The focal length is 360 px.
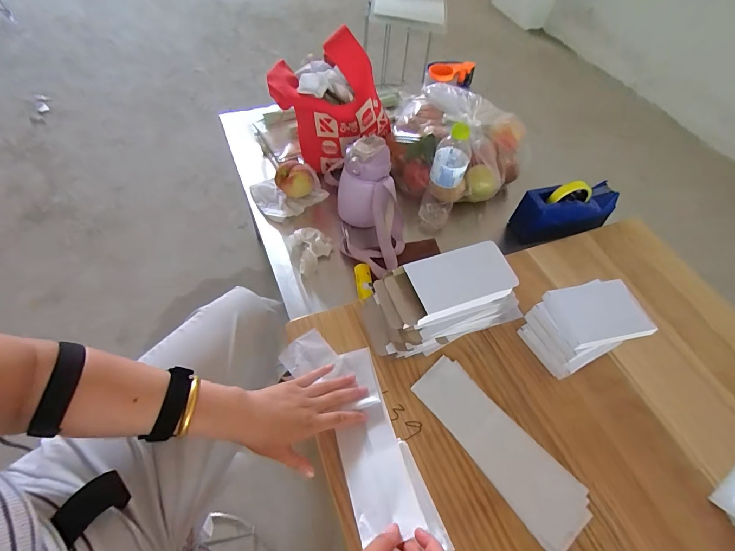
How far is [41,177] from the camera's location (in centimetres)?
158.3

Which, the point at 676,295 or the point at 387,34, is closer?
the point at 676,295

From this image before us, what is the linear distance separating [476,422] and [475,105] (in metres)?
0.661

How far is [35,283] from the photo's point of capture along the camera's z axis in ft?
3.927

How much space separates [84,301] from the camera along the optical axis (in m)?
1.150

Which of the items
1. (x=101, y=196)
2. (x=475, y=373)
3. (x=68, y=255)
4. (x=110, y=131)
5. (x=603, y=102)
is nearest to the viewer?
(x=475, y=373)

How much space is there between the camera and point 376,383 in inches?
20.97

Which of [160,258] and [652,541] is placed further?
[160,258]

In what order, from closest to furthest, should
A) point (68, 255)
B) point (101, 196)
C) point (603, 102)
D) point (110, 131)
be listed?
point (68, 255), point (101, 196), point (110, 131), point (603, 102)

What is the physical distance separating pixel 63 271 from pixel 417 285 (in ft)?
4.198

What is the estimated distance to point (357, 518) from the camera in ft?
1.368

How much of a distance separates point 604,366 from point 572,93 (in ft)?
6.892

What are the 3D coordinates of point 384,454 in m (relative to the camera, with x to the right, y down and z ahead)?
(0.021, 0.230, 0.468)

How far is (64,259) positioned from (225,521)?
1006 mm

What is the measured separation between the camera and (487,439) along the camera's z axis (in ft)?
1.612

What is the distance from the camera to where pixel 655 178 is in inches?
62.71

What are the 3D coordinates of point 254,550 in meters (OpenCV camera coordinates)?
(-0.242, 0.588, 0.779)

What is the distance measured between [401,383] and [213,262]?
0.995m

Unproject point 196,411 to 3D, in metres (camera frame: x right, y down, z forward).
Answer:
(-0.183, 0.146, 0.390)

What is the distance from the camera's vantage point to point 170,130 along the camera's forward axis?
6.137ft

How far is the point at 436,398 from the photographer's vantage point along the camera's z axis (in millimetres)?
526

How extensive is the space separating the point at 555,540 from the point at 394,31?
1718 mm

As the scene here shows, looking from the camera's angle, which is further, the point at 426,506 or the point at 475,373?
the point at 475,373
